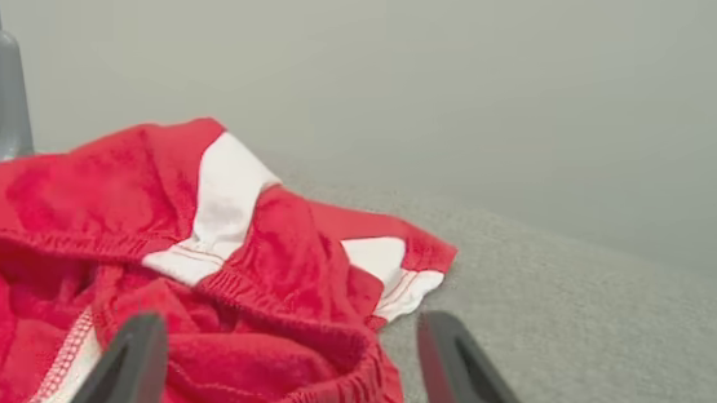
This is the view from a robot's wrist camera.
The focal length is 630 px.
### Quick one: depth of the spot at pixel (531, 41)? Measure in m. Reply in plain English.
In this image, the depth of the spot at pixel (531, 41) is roughly 0.631 metres.

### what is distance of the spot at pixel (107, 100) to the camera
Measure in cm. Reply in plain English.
The estimated depth of the spot at pixel (107, 100) from the camera is 81.2 centimetres.

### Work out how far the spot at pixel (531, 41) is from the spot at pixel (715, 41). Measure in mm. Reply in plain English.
The segment joining the spot at pixel (531, 41) and the spot at pixel (715, 41) has a length of 152 millimetres.

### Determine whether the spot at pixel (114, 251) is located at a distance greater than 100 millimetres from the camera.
yep

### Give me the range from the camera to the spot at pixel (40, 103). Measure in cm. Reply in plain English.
Measured from the camera, the spot at pixel (40, 103) is 85.1 centimetres away.

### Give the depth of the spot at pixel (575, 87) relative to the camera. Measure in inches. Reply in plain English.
The depth of the spot at pixel (575, 87) is 25.1 inches.

